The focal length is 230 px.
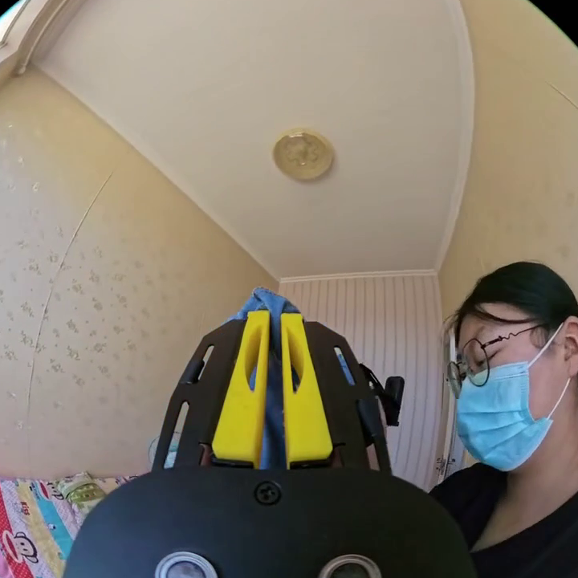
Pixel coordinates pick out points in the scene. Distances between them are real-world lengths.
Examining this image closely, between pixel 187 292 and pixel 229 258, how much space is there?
0.598 m

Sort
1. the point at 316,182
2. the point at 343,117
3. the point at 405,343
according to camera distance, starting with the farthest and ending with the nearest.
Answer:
the point at 405,343 > the point at 316,182 > the point at 343,117

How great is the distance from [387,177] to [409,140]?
318 mm

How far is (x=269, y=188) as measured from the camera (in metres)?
1.600

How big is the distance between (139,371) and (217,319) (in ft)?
2.742

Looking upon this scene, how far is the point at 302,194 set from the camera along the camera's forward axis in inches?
64.16

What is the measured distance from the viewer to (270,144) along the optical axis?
126.9 cm

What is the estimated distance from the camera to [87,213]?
100.5 centimetres

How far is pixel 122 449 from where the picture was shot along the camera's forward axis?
3.319 ft

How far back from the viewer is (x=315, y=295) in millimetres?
2793

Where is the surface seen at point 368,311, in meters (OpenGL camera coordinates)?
(0.900, -0.234, -2.458)

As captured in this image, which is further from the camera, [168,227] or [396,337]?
[396,337]

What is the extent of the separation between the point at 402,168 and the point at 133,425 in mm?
2481

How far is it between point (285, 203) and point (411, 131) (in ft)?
3.417

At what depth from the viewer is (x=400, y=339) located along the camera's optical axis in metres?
2.193

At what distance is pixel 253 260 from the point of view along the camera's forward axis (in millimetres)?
2452

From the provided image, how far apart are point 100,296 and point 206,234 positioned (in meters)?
1.032

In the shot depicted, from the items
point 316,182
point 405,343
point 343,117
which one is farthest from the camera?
point 405,343

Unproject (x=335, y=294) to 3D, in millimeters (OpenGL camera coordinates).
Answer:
(556, -57, -2705)

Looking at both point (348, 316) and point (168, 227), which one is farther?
point (348, 316)

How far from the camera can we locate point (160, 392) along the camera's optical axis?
137.5 centimetres

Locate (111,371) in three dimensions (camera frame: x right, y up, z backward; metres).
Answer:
(-1.116, -0.483, -1.084)

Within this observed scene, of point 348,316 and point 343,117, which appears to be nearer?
point 343,117
